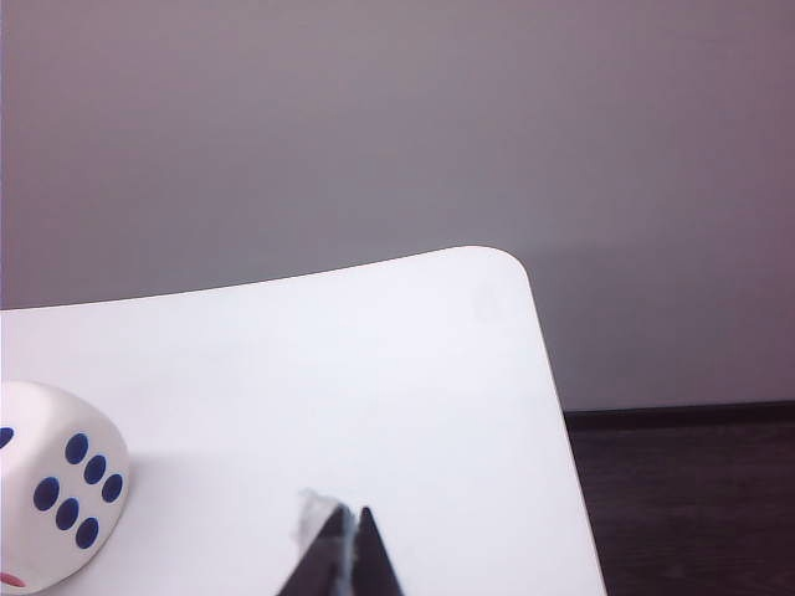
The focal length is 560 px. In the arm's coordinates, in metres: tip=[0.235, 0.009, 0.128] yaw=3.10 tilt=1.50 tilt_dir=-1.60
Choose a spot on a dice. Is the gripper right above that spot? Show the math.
Dice: pixel (65, 462)
Going straight down, the gripper lands: below the picture
Gap right in the picture ≈ -0.184 m
Gap up in the picture ≈ 0.123 m
Picture right, in the arm's axes = (cos(yaw), sin(yaw)) = (cos(3.10), sin(3.10)) = (-0.999, 0.042)
Picture up, in the arm's axes = (-sin(yaw), cos(yaw)) = (-0.042, -0.999)
Move = gap right × picture right + gap up × picture up = -0.184 × (-0.999, 0.042) + 0.123 × (-0.042, -0.999) = (0.179, -0.131) m
Goal = tip + move = (0.235, 0.009) + (0.179, -0.131) = (0.414, -0.122) m
Distance to move = √(0.179² + (-0.131)²) = 0.222 m
Lined up (within 0.02 m)? 0.222 ≥ 0.02, so no
